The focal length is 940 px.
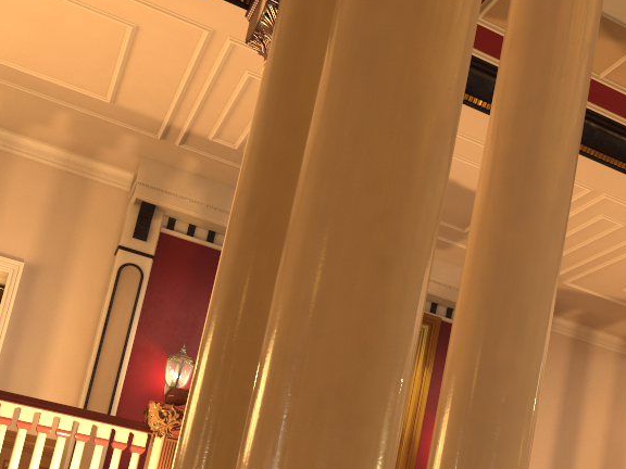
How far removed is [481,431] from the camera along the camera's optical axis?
302 cm

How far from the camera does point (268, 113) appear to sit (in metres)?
3.17

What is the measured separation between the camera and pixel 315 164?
7.43 ft

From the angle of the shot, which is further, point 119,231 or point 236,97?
point 119,231

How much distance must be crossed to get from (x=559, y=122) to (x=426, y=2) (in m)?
1.25

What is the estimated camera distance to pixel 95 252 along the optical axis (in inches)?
447

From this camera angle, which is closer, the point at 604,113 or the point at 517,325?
the point at 517,325

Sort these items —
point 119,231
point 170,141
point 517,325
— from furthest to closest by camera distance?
point 119,231 → point 170,141 → point 517,325

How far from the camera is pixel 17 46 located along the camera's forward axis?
9605mm

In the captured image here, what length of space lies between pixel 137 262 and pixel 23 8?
119 inches

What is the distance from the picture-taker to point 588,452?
12648 millimetres

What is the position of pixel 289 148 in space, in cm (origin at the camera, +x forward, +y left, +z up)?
(309, 7, 25)

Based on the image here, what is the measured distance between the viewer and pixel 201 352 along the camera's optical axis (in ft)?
9.68

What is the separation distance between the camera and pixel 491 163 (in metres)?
3.46

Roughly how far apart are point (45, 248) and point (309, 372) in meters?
9.60

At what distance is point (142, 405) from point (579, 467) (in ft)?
19.6

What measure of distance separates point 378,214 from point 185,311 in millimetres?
9235

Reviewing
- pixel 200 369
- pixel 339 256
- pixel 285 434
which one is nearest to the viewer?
pixel 285 434

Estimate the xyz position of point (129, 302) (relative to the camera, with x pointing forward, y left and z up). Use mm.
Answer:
(10935, 1990, -772)

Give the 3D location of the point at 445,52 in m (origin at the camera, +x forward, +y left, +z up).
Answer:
(2.34, -0.31, 0.42)

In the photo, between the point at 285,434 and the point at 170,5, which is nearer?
the point at 285,434

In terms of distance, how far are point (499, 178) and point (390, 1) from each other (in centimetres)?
119

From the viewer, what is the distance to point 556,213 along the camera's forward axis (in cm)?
334
